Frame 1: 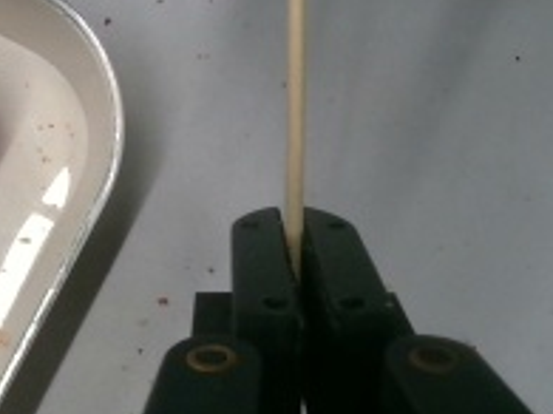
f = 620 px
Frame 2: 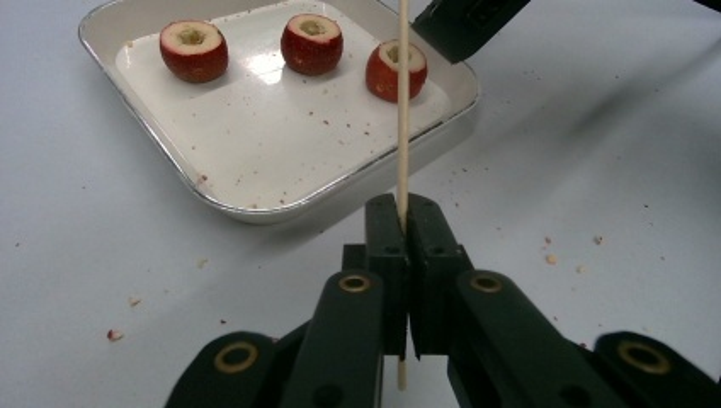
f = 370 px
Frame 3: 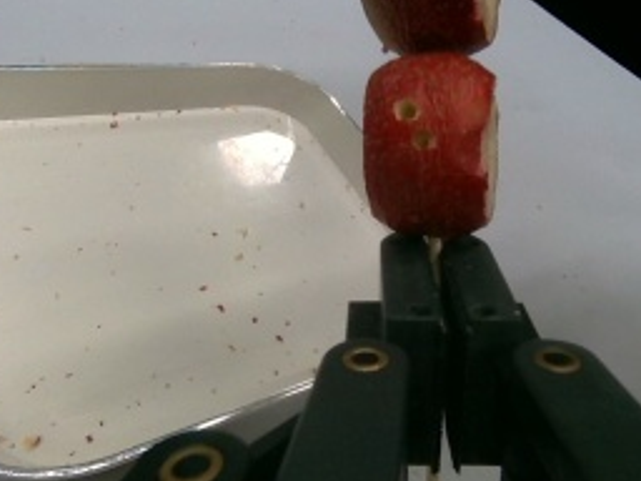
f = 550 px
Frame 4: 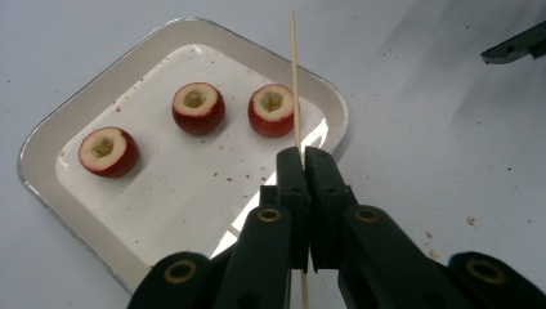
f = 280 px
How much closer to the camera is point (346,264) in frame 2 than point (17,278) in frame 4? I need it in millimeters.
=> 63 millimetres.
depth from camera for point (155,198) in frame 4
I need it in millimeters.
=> 159 millimetres.
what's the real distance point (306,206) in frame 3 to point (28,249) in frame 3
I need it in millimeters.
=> 91 millimetres.
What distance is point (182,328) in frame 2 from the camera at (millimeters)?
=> 116 millimetres.
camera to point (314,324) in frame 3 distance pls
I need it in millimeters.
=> 170 millimetres.
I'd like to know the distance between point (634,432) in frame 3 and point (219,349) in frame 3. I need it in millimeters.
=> 120 millimetres.
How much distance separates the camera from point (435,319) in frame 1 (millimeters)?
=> 134 millimetres.
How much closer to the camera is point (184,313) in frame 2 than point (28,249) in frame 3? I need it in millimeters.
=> 48 millimetres.
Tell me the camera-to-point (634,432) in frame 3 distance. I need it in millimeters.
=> 53 millimetres.
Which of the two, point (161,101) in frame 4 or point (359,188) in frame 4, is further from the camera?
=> Point (161,101) in frame 4.
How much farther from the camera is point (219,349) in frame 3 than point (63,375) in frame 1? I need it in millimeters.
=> 34 millimetres.
